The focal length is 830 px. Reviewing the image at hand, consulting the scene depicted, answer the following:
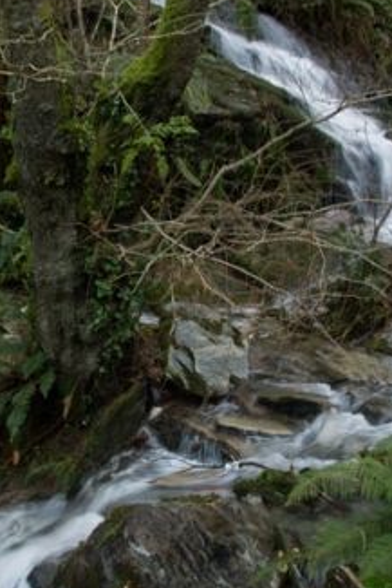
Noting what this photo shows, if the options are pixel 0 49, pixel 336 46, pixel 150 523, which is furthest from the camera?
pixel 336 46

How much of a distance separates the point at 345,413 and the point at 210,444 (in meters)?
1.00

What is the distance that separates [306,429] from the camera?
216 inches

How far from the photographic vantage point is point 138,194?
17.6 ft

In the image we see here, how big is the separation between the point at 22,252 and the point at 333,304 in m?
2.30

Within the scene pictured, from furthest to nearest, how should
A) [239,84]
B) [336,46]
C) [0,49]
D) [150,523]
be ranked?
1. [336,46]
2. [239,84]
3. [0,49]
4. [150,523]

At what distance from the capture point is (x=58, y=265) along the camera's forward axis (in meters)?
5.25

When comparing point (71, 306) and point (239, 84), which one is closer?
point (71, 306)

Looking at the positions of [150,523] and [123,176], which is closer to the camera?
[150,523]

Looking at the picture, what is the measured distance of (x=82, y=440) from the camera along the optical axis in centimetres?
543

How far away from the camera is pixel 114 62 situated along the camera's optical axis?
221 inches

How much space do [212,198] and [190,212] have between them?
74cm

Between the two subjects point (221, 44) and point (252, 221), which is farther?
point (221, 44)

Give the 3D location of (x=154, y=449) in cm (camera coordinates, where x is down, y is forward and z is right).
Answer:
(102, 539, -27)

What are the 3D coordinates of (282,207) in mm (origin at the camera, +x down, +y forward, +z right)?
(-609, 5979, 604)

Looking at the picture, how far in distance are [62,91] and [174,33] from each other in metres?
0.80

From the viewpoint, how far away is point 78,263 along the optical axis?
5.28 metres

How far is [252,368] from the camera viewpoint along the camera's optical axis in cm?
581

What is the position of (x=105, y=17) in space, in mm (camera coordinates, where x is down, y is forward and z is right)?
(-2021, 6141, -670)

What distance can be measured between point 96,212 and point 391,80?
471cm

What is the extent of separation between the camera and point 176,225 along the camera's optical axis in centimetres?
503

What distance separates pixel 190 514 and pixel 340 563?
1.13 meters

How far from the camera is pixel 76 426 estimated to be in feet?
18.1
